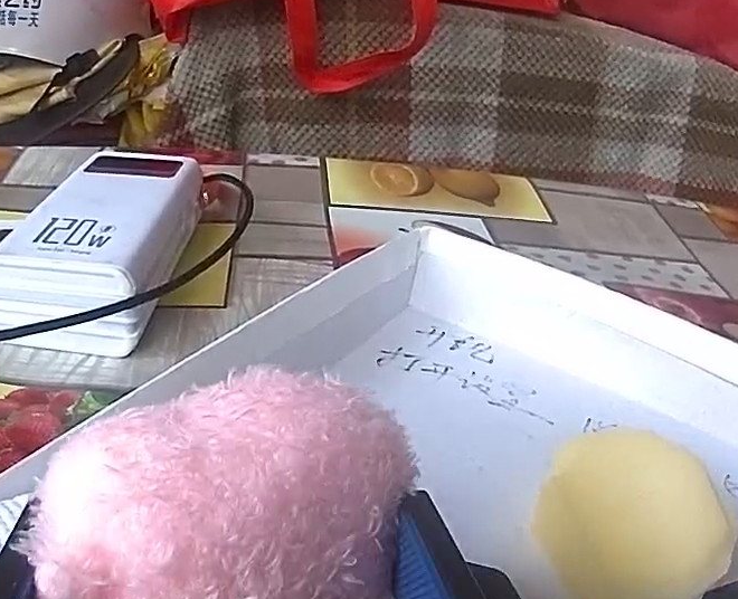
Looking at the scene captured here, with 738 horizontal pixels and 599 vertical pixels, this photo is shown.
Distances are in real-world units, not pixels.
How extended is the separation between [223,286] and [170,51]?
345 mm

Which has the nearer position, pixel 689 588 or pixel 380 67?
pixel 689 588

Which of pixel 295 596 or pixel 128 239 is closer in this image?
pixel 295 596

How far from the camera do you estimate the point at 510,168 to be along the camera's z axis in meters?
0.641

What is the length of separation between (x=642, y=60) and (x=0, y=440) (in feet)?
2.015

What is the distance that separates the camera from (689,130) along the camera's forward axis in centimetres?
61.4

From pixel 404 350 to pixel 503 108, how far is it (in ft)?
1.295

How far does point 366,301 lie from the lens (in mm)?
287

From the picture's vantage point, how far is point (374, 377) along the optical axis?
272 millimetres

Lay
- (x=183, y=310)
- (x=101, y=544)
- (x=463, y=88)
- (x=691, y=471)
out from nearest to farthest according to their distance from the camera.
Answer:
(x=101, y=544)
(x=691, y=471)
(x=183, y=310)
(x=463, y=88)

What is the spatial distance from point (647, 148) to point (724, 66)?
4.78 inches

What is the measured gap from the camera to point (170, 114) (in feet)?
1.952

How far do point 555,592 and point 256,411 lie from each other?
0.130 meters

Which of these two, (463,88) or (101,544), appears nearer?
(101,544)

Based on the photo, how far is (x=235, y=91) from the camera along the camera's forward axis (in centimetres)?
59.6

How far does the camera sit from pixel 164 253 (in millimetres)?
296

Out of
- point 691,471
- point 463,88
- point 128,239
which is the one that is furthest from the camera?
point 463,88

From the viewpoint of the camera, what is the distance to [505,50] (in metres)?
0.591

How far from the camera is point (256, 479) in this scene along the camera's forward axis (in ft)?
0.318

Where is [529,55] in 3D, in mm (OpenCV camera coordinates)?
(153, -221, 594)

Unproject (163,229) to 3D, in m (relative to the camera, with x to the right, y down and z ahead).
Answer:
(-0.091, -0.032, 0.299)

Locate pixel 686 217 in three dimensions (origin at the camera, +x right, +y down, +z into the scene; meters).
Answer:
(0.259, -0.068, 0.515)

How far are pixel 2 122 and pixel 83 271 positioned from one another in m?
0.440
